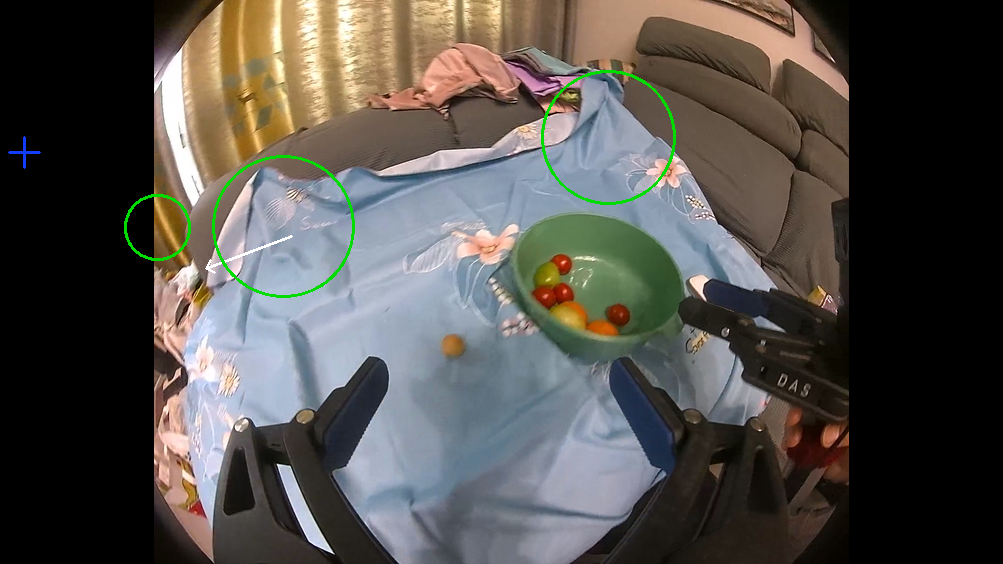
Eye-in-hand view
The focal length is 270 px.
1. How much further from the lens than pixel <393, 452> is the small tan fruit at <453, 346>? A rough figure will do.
68 millimeters.
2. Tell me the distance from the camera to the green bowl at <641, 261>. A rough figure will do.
334 millimeters.
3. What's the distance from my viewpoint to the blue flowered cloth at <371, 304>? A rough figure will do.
331 millimeters.
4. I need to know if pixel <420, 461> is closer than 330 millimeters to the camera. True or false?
True.
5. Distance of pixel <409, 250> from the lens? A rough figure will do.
403 millimeters.
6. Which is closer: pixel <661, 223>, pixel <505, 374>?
Pixel <505, 374>.
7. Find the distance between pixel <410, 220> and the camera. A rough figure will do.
469 millimeters.
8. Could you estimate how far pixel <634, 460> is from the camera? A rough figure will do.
196 millimeters.
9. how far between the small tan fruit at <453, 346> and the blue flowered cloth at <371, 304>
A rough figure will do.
141 millimeters.
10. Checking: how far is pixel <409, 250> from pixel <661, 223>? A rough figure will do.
509 millimeters.
